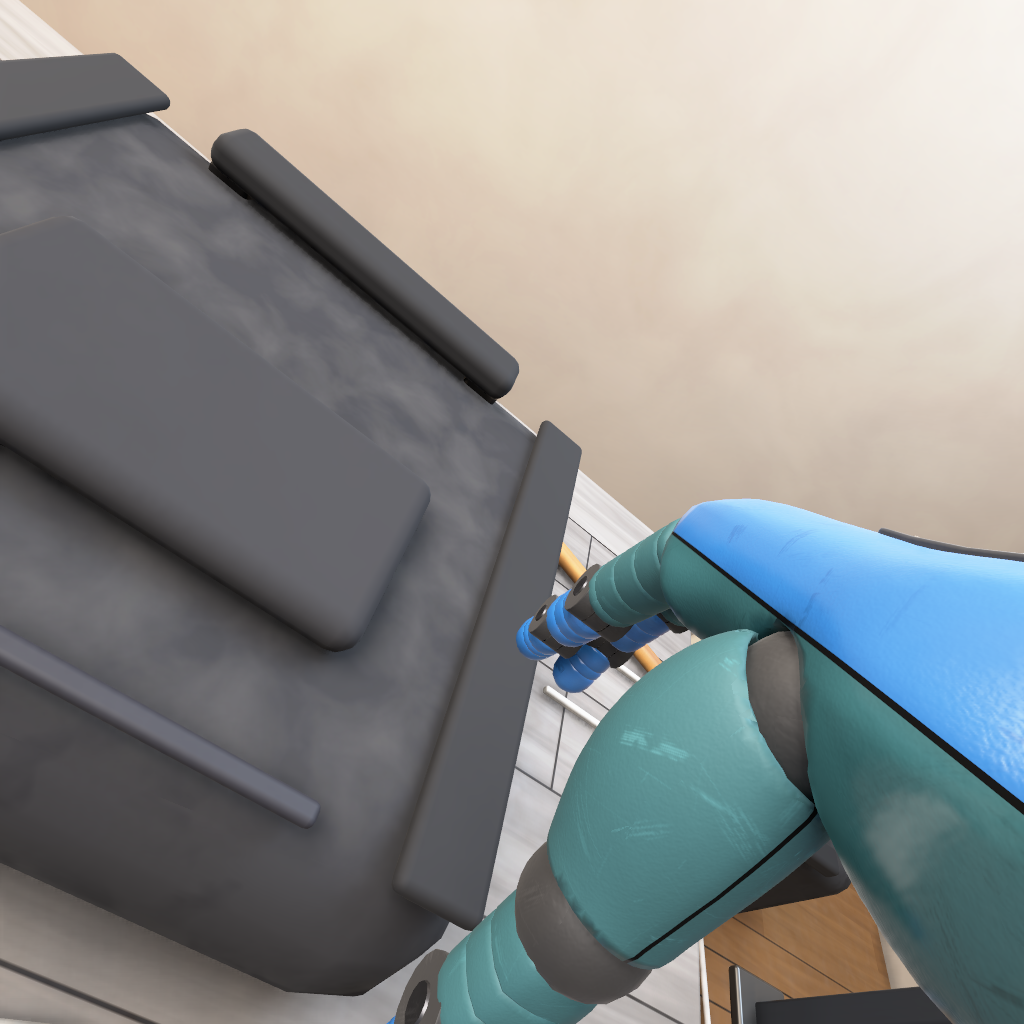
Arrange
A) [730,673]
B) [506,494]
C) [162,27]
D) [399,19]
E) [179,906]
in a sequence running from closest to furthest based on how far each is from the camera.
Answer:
[730,673], [179,906], [506,494], [399,19], [162,27]

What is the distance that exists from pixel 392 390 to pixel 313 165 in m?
1.206

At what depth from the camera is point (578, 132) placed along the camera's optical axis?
127.5 cm

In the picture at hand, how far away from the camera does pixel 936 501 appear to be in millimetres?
1613

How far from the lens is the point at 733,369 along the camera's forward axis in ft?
4.951

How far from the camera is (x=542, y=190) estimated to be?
135.4 centimetres

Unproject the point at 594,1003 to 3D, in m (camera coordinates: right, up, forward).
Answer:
(0.012, -0.070, 0.090)

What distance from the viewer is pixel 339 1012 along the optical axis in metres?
0.376

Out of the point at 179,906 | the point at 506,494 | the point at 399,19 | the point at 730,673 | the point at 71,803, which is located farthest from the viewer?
the point at 399,19

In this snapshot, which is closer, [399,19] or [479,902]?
[479,902]

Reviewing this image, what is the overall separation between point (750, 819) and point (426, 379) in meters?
0.484

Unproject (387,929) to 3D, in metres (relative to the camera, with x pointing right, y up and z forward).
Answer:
(-0.059, -0.197, 0.298)

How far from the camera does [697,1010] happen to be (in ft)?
1.772

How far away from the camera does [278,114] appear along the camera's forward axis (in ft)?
4.483

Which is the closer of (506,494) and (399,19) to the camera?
(506,494)

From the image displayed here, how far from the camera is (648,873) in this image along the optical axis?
0.264 feet

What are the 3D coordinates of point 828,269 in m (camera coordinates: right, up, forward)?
(0.670, 0.513, 1.337)

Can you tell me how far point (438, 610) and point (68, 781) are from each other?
19.9 centimetres

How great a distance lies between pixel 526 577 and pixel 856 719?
0.387m

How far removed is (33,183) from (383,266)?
23.1 cm

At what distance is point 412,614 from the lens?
14.95 inches

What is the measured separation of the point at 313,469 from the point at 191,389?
7.3cm

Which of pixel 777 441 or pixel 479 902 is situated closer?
pixel 479 902
